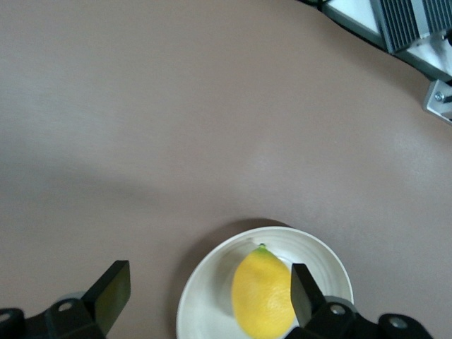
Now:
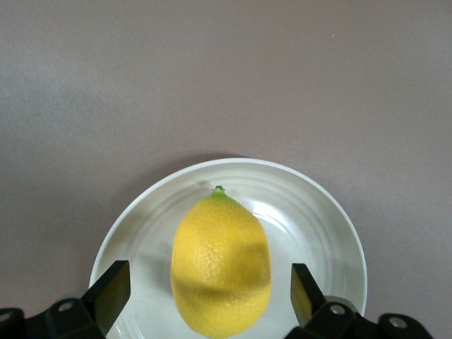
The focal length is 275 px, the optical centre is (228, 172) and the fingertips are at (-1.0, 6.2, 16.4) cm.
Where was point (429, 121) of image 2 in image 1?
[397, 197]
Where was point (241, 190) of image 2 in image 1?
[273, 243]
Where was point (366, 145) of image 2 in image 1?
[355, 213]
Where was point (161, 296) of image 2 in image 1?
[217, 313]
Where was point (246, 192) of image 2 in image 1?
[276, 244]
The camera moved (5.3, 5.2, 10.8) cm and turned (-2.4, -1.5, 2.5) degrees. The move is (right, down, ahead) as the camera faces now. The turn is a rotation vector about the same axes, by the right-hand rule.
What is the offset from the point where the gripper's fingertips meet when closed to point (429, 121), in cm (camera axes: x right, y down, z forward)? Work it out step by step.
In image 1: (397, 197)
Lens distortion: small
Without the rotation = (397, 197) rotated by (2.4, 1.5, -2.5) degrees = (407, 178)
Disparity in y = 178 - 121 = 57 px
Pixels from centre = 178 - 172 = 6 px
Depth = (focal length · move down - pixels from centre · move ahead) / disparity = (275 · 5.2 - 6 · 10.8) / 57 = (1430 - 64.8) / 57 = 1365.2 / 57 = 24.0 cm
Right of the camera ≈ 17.8 cm
Down from the camera ≈ -4.6 cm
From the fingertips = (right, down, depth) - fingertips = (17.8, -4.6, 24.0) - (-1.0, 6.2, 16.4) = (18.8, -10.8, 7.6) cm
Between the fingers? no
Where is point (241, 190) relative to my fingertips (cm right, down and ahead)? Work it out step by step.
In image 1: (273, 243)
Lens distortion: small
Without the rotation = (273, 243) rotated by (2.4, 1.5, -2.5) degrees = (283, 229)
Disparity in x = 283 - 241 = 42 px
Pixels from centre = 283 - 228 = 55 px
Depth = (focal length · move right - pixels from centre · move ahead) / disparity = (275 · 5.3 - 55 · 10.8) / 42 = (1457.5 - 594) / 42 = 863.5 / 42 = 20.6 cm
Right of the camera = (x - centre x) · depth / focal length = (241 - 228) · 20.6 / 275 = 1.0 cm
Down from the camera = (y - centre y) · depth / focal length = (190 - 172) · 20.6 / 275 = 1.3 cm
From the fingertips = (right, down, depth) - fingertips = (1.0, 1.3, 20.6) - (-1.0, 6.2, 16.4) = (2.0, -4.9, 4.2) cm
Between the fingers? no
